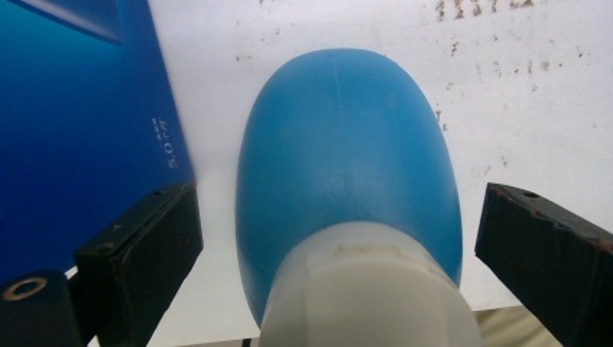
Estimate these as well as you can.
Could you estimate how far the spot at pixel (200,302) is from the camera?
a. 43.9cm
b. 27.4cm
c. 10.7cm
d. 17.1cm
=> b
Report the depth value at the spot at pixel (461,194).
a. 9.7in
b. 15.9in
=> a
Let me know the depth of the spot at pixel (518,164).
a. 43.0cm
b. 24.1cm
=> b
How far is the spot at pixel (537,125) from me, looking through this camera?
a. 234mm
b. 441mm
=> a
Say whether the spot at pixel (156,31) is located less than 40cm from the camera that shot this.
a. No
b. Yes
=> b
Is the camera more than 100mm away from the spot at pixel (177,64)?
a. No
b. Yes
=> b
